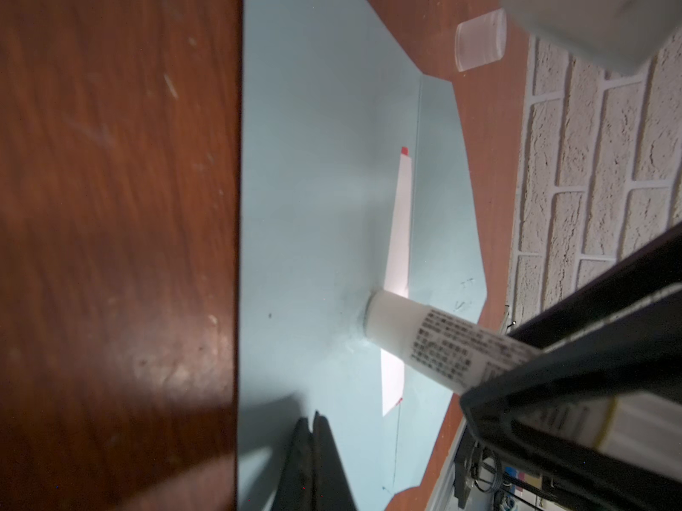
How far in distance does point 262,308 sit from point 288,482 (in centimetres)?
4.0

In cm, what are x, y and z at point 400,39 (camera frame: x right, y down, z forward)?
(2.5, -8.9, 13.4)

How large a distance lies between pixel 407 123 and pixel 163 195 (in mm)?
120

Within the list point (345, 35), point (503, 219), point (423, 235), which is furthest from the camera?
point (503, 219)

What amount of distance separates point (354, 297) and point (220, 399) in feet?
0.201

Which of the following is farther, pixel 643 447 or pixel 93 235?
pixel 643 447

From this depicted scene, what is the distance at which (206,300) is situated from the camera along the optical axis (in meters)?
0.066

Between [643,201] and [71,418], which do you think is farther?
[643,201]

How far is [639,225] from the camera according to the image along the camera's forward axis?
1.714ft

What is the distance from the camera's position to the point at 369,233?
0.121 m

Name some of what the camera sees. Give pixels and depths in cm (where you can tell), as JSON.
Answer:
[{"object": "clear plastic cap", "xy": [480, 39]}, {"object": "envelope", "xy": [310, 199], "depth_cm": 8.9}, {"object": "white glue stick", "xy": [442, 341], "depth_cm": 10.7}]

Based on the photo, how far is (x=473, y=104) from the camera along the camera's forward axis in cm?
25.6

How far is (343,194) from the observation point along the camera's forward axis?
0.103m

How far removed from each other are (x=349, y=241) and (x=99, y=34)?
83mm

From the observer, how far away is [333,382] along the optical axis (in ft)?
0.363

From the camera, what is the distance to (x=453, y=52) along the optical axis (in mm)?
204

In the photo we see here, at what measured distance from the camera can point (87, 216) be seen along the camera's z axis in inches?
1.83

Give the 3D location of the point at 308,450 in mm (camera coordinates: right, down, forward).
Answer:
(-9, 49, 75)
